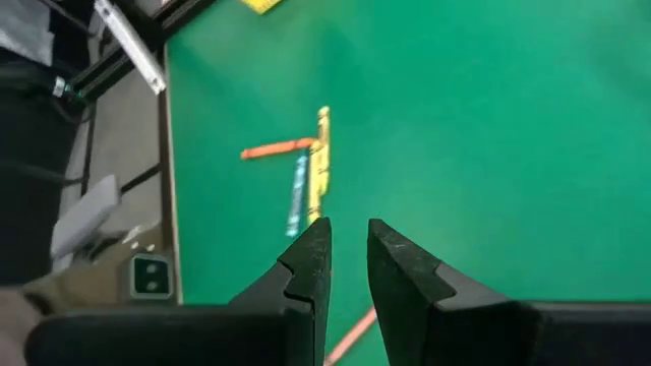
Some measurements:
In the direction the fingers point, how far is the orange-yellow-blue group near (314,167) ahead of the jaws? Tell me briefly. Answer: I'd say 20.2 centimeters.
Is the orange-yellow-blue group near (314,167) right of the gripper or left of it? Tell me briefly. Answer: Going by the photo, left.
